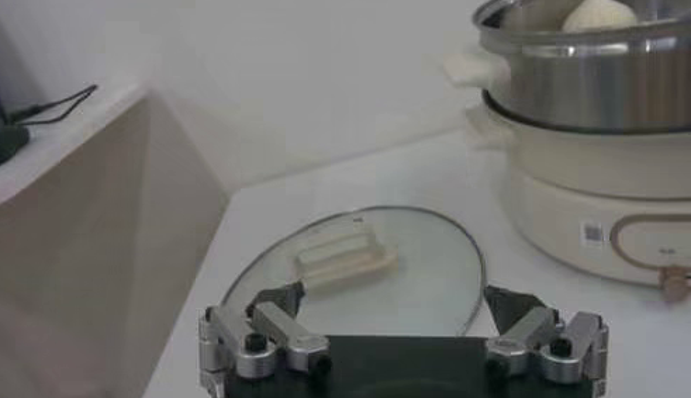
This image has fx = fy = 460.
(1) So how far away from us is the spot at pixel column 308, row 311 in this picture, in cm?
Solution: It's roughly 46.3 centimeters from the lens.
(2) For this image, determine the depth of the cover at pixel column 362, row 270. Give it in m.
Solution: 0.454 meters, roughly.
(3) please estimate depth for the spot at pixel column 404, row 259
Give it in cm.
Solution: Estimated at 48.7 centimeters.
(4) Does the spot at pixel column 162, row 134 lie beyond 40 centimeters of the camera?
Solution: yes
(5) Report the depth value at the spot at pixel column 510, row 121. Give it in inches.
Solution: Approximately 14.5 inches.
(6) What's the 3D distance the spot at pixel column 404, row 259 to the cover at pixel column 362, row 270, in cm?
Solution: 5.7 centimeters
